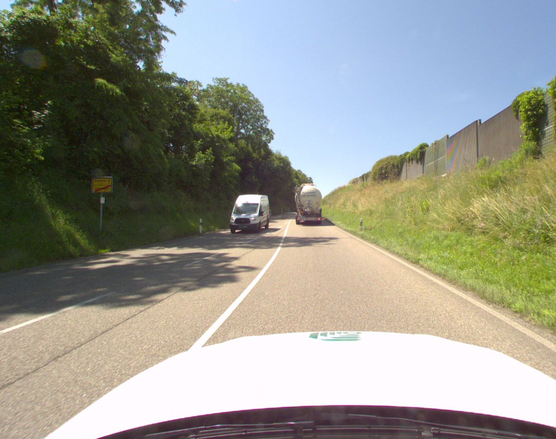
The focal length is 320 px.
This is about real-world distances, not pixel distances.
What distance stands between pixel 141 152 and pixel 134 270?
1202 centimetres

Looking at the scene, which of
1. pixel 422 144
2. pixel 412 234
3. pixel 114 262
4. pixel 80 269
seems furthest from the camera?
pixel 422 144

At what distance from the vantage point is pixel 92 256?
43.9 feet

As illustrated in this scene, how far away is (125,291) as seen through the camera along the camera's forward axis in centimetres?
740

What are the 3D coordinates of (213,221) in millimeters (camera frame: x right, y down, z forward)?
(-5142, 119, 28726)

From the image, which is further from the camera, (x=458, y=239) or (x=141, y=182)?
(x=141, y=182)

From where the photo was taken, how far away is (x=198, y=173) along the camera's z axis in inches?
1131

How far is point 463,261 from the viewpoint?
300 inches

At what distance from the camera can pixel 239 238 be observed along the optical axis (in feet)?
63.5

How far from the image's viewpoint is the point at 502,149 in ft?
55.5

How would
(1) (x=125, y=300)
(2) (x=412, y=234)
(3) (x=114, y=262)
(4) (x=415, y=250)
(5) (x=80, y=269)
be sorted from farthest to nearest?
1. (2) (x=412, y=234)
2. (3) (x=114, y=262)
3. (5) (x=80, y=269)
4. (4) (x=415, y=250)
5. (1) (x=125, y=300)

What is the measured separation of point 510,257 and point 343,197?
36881 millimetres

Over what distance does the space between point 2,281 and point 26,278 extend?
1.60 ft

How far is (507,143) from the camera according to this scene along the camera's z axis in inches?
646

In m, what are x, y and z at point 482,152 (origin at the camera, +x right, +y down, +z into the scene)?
(13.45, -4.36, 19.13)

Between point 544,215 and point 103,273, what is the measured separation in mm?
11744

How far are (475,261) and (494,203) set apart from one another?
2724mm

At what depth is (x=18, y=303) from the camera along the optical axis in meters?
7.05

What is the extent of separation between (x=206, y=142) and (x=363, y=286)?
2894 centimetres

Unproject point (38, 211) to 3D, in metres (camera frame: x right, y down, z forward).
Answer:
(-8.66, -0.34, 13.67)

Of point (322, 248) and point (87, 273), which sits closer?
point (87, 273)

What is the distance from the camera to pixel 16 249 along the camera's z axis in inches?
456

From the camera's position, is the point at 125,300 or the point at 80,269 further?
the point at 80,269
